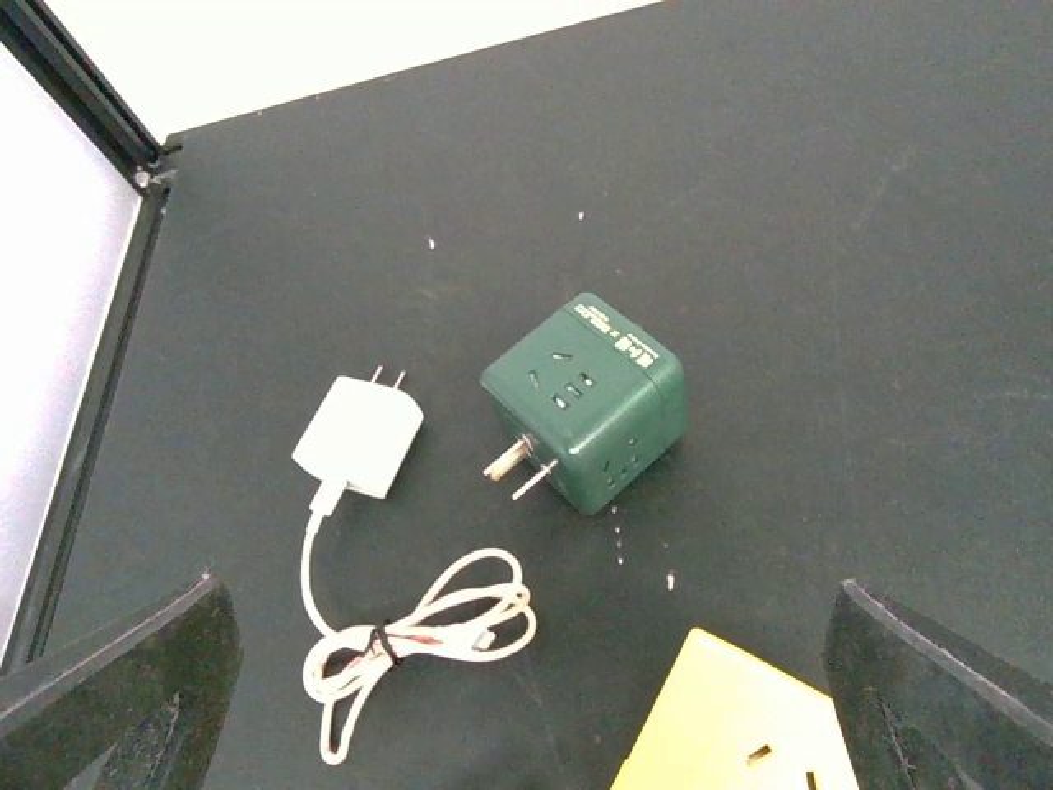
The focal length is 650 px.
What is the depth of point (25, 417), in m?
0.379
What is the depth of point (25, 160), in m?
0.422
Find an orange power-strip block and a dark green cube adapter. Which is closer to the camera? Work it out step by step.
Orange power-strip block: at (741, 731), depth ≈ 16.4 cm
Dark green cube adapter: at (584, 404), depth ≈ 22.5 cm
Comparison: 16.4 < 22.5
Closer to the camera: orange power-strip block
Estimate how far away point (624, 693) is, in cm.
22.7
